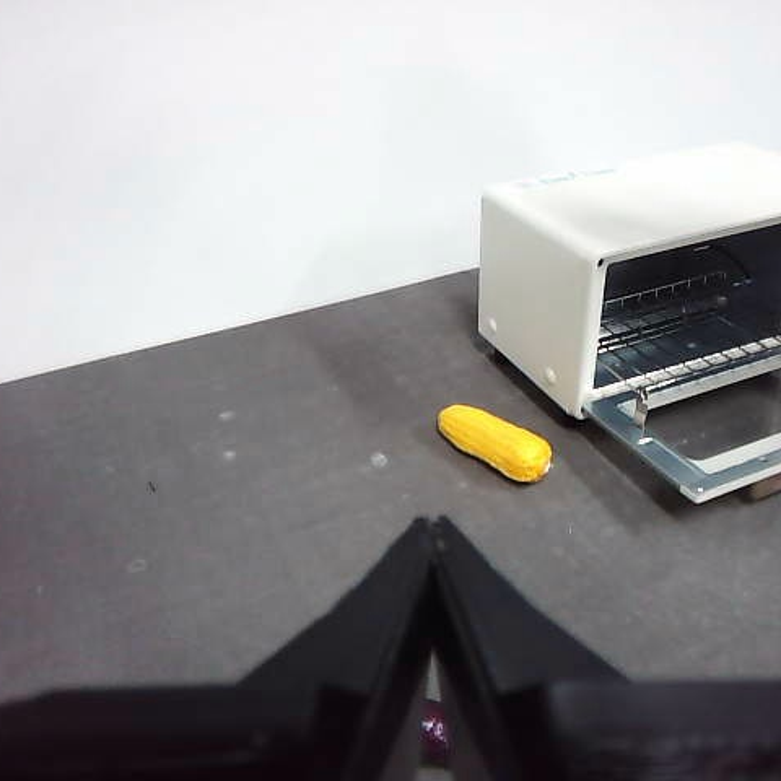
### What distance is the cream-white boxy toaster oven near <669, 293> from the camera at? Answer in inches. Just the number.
35.0

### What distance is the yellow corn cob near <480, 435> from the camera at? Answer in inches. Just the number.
27.4

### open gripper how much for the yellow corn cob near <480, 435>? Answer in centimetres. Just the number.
4.3

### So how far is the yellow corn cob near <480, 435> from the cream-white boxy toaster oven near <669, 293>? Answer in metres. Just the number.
0.347

